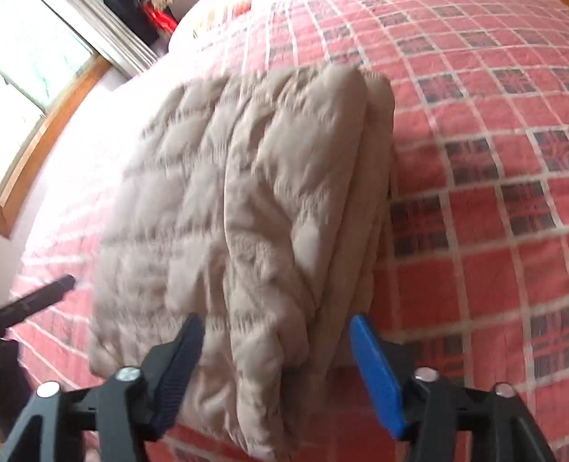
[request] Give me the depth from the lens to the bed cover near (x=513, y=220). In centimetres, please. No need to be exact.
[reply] 15 centimetres
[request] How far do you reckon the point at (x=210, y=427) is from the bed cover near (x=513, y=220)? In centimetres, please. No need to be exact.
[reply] 23 centimetres
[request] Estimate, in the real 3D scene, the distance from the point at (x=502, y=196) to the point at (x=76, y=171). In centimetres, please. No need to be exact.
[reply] 84 centimetres
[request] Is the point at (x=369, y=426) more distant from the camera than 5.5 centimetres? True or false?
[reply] true
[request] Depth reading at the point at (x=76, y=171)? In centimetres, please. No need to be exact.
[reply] 61 centimetres
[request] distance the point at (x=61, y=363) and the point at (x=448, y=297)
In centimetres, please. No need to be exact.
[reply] 47 centimetres
